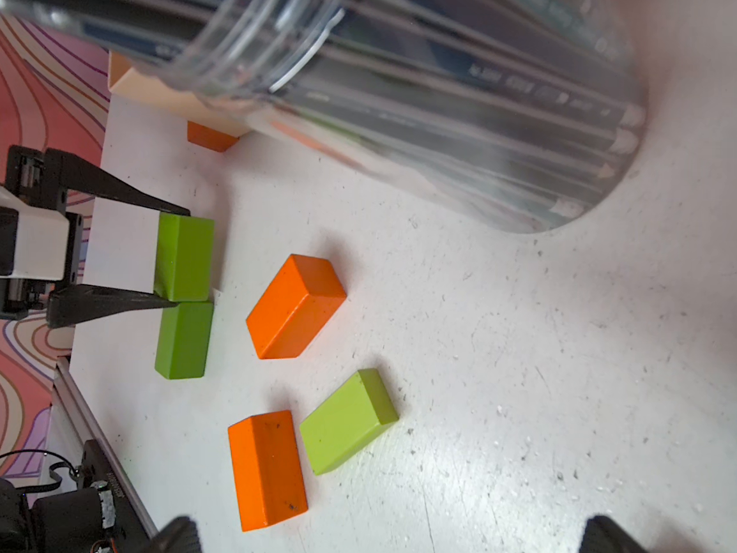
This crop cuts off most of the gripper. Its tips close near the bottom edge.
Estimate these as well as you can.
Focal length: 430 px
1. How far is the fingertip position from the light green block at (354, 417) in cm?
13.4 cm.
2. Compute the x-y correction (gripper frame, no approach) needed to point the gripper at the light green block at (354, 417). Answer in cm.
Left 2.4 cm, then down 6.7 cm.
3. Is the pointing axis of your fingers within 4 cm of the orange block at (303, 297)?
No.
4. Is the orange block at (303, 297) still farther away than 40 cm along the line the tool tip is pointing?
No.
